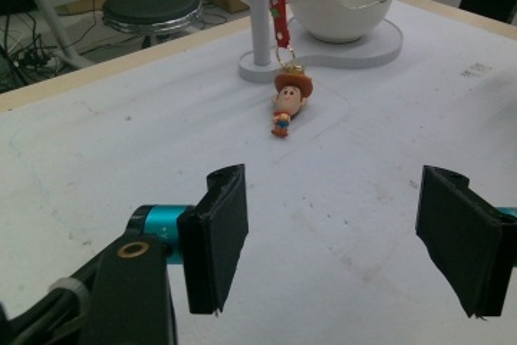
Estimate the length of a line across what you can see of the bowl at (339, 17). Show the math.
Actual size ≈ 10.3 cm
Edge pixels: (299, 21), (381, 21)
Size in pixels = 381 - 299 = 82 px
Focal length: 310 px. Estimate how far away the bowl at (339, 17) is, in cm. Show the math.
Depth = focal length * actual size / size in pixels = 310 * 10.3 / 82 = 38.9 cm
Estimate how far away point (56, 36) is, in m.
1.439
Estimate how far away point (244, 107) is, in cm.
33.2
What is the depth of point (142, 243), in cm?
6.8
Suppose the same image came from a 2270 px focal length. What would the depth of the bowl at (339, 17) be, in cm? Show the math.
Depth = focal length * actual size / size in pixels = 2270 * 10.3 / 82 = 285.1 cm
